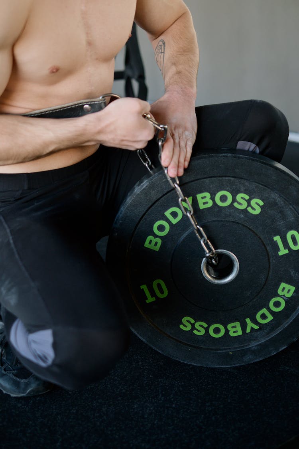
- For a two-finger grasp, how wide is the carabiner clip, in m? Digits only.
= 0.03
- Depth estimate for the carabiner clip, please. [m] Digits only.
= 1.49
